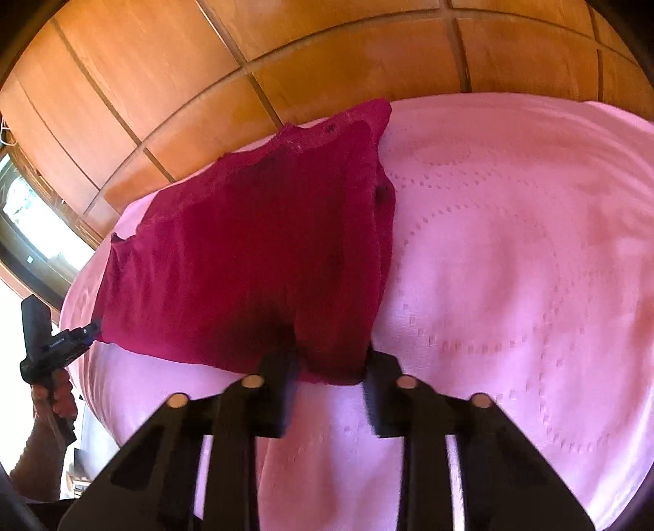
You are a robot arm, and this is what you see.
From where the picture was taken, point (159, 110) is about 15.6 inches away.
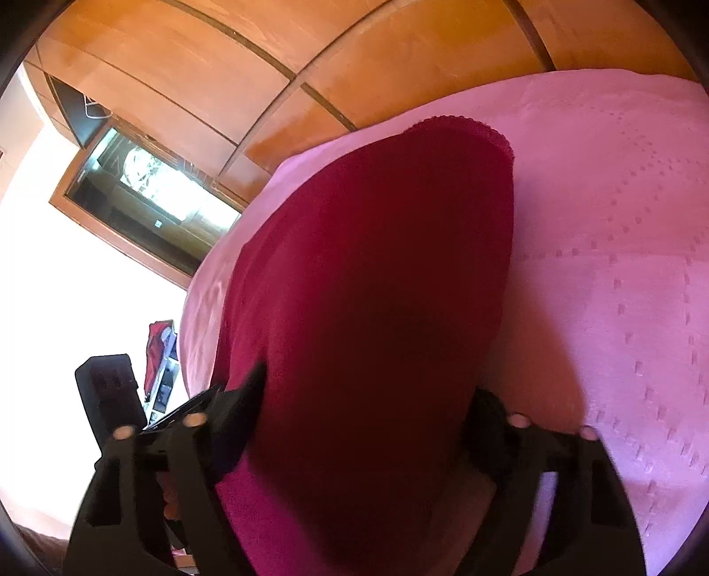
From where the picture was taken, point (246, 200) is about 40.6 inches away.
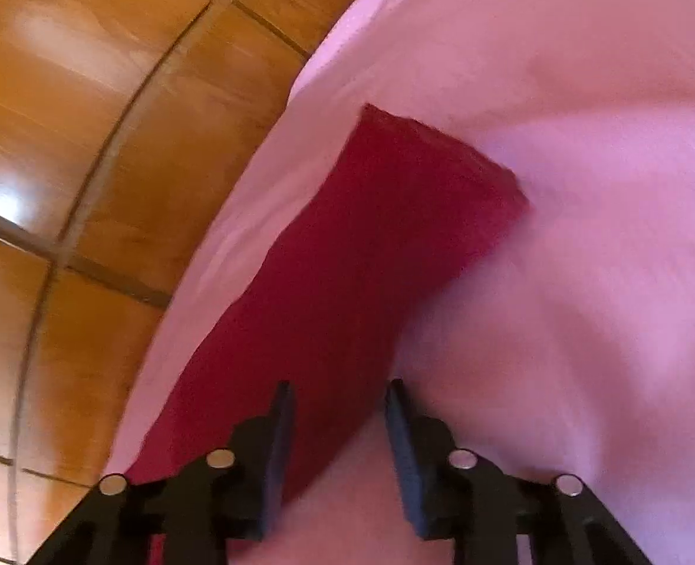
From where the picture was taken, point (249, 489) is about 2.7 inches away.
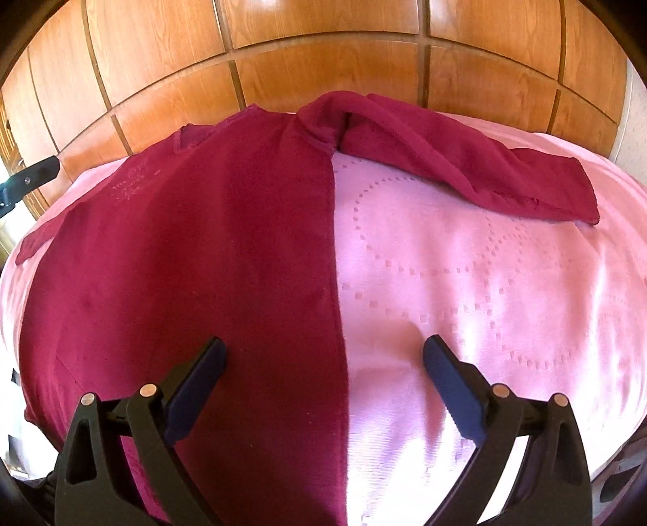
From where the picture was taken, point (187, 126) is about 13.1 inches away.
